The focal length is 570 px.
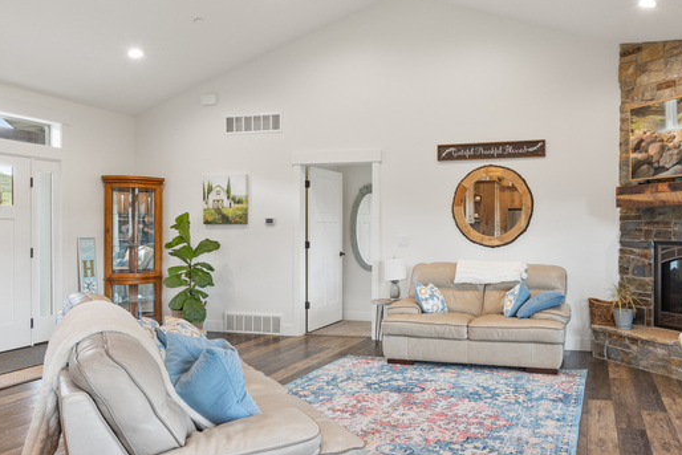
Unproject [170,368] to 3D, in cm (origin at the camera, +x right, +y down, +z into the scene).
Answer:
(-64, 55, 248)

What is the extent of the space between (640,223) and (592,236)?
48 centimetres

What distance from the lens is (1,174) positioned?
6.33 meters

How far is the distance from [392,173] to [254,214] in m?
1.75

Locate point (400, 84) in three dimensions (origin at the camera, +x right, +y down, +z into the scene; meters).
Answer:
(0.68, -1.56, 6.18)

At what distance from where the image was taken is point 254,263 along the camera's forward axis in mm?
6994

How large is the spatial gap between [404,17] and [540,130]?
1.95 meters

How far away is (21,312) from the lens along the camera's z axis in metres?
6.50

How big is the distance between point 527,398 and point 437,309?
58.8 inches

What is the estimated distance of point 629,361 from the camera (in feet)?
15.5

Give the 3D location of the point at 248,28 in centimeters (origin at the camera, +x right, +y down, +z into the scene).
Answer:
(-87, -204, 610)

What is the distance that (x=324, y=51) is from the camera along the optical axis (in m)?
6.55

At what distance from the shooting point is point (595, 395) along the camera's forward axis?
398 centimetres

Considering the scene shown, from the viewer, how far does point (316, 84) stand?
6604mm

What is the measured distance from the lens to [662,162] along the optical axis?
14.9 feet

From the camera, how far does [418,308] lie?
5.45 meters

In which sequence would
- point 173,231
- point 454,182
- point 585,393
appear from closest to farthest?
point 585,393
point 454,182
point 173,231

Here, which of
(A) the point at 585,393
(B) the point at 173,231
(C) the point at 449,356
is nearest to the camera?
(A) the point at 585,393

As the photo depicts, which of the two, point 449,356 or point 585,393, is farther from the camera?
point 449,356

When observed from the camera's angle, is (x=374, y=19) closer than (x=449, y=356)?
No

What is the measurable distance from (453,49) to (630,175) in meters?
2.28

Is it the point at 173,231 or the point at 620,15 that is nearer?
the point at 620,15

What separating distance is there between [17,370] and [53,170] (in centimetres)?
219
